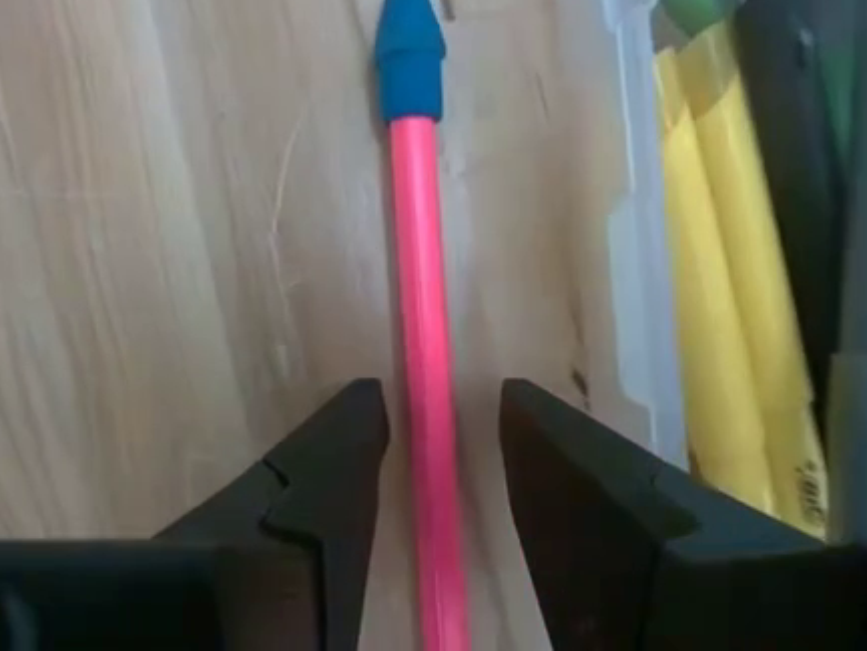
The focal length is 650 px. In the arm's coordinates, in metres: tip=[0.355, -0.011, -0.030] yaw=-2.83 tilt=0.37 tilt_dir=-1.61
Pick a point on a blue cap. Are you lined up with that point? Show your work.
Blue cap: pixel (412, 65)
Spot straight below the gripper: (439, 405)
Error right in the image ~ -0.008 m
Error up in the image ~ 0.050 m
Image right, in the arm's axes = (cos(yaw), sin(yaw)) = (cos(-2.83), sin(-2.83)) = (-0.952, -0.307)
Image up, in the arm's axes = (-sin(yaw), cos(yaw)) = (0.307, -0.952)
Move = error right * image right + error up * image up = -0.008 * (-0.952, -0.307) + 0.050 * (0.307, -0.952) = (0.023, -0.045) m
Goal = tip + move = (0.355, -0.011) + (0.023, -0.045) = (0.378, -0.056) m
Distance to move = sqrt(0.023**2 + (-0.045)**2) = 0.051 m
Lined up (within 0.02 m)? 0.051 >= 0.02, so no
